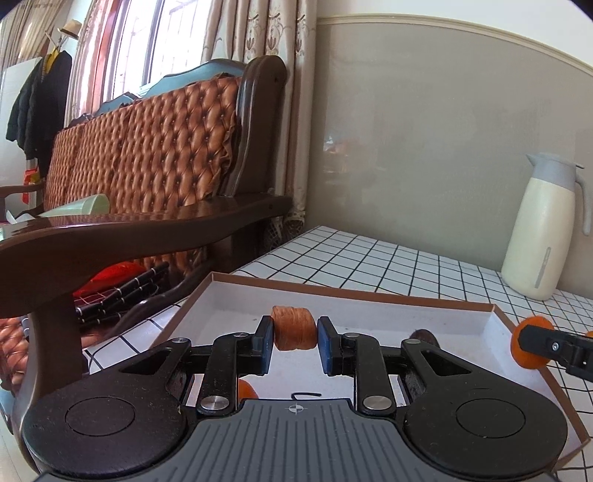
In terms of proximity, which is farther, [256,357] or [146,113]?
[146,113]

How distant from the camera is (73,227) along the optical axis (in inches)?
8.15

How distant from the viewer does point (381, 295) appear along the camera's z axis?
0.873ft

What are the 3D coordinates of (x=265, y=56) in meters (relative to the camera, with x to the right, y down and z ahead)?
(-0.066, -0.431, 0.482)

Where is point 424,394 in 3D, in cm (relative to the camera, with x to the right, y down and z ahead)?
(3.3, 3.6, 6.1)

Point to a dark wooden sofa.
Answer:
(148, 156)

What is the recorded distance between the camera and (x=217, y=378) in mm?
71

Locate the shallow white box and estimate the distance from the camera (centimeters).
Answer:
[370, 302], 26.9 centimeters

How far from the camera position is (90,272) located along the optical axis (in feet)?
0.769

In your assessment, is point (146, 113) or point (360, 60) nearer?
point (360, 60)

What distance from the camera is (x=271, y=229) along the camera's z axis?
667mm

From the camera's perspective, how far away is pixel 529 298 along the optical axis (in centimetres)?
37.1

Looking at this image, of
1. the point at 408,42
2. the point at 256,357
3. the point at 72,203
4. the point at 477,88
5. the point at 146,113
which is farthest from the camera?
the point at 72,203

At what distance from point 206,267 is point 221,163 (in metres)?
0.213

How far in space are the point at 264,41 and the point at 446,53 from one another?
1.429 ft

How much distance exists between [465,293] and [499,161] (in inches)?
12.30

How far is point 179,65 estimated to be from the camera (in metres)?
0.927

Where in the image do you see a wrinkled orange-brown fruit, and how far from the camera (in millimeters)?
(294, 332), 131 millimeters

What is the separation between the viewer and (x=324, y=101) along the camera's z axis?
589mm

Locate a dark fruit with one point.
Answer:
(422, 337)

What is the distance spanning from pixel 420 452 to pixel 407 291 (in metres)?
0.361
